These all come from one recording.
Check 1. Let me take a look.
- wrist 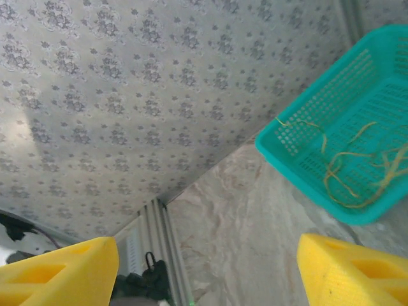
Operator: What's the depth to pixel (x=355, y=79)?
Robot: About 513 mm.
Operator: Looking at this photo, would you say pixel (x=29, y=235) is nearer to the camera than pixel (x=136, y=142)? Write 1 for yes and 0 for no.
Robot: 1
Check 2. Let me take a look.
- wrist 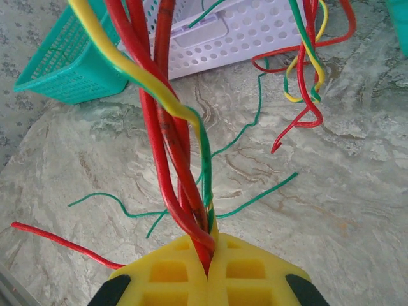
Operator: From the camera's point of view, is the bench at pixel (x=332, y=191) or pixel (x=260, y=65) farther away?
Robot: Pixel (x=260, y=65).
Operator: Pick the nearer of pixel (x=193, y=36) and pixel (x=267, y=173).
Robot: Pixel (x=267, y=173).
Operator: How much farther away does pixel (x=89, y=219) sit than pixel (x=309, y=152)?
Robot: About 120 mm.
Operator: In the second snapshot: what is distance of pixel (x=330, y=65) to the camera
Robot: About 268 mm.
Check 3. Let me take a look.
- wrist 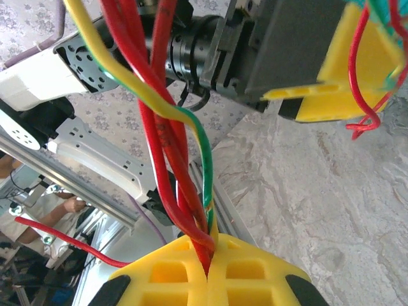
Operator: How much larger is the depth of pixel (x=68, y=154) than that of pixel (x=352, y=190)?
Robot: About 86 mm.
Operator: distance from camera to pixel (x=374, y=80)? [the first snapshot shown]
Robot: About 527 mm.
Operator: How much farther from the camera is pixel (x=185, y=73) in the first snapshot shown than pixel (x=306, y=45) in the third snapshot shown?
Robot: 477 mm.
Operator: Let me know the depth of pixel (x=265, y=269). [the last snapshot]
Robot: About 66 mm.
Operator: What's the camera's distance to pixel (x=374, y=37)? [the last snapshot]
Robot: About 111 mm.
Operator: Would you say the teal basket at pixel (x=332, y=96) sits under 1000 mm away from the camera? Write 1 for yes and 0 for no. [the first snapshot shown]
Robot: 1
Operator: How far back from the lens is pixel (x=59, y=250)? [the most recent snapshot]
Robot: About 1209 mm.
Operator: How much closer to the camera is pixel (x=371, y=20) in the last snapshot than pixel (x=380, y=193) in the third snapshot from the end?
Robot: 293 mm.
